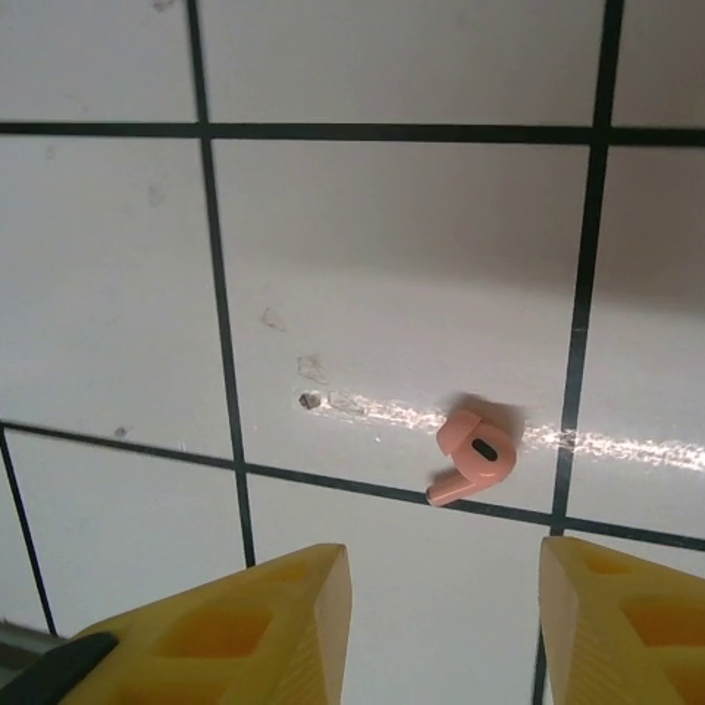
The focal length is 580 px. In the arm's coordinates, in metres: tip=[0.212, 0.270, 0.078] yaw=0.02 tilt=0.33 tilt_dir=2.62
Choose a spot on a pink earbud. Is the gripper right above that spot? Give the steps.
Pink earbud: pixel (481, 448)
Where the gripper would land: (511, 417)
Offset right in the picture ≈ -0.005 m
Offset up in the picture ≈ -0.005 m
Picture right, in the arm's axes = (cos(yaw), sin(yaw)) = (cos(0.02), sin(0.02)) = (1.000, 0.020)
Picture up, in the arm's axes = (-sin(yaw), cos(yaw)) = (-0.020, 1.000)
Move = offset right × picture right + offset up × picture up = -0.005 × (1.000, 0.020) + (-0.005) × (-0.020, 1.000) = (-0.005, -0.005) m
New position = tip + move = (0.212, 0.270) + (-0.005, -0.005) = (0.207, 0.265) m
Distance to move = √((-0.005)² + (-0.005)²) = 0.007 m
Lined up (within 0.02 m)? 0.007 < 0.02, so yes
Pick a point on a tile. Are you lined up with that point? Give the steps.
Tile: pixel (88, 278)
Where the gripper would land: (511, 417)
Offset right in the picture ≈ -0.129 m
Offset up in the picture ≈ 0.035 m
Picture right, in the arm's axes = (cos(yaw), sin(yaw)) = (cos(0.02), sin(0.02)) = (1.000, 0.020)
Picture up, in the arm's axes = (-sin(yaw), cos(yaw)) = (-0.020, 1.000)
Move = offset right × picture right + offset up × picture up = -0.129 × (1.000, 0.020) + 0.035 × (-0.020, 1.000) = (-0.130, 0.032) m
New position = tip + move = (0.212, 0.270) + (-0.130, 0.032) = (0.082, 0.302) m
Distance to move = √((-0.130)² + 0.032²) = 0.134 m
Lined up (within 0.02 m)? 0.134 ≥ 0.02, so no
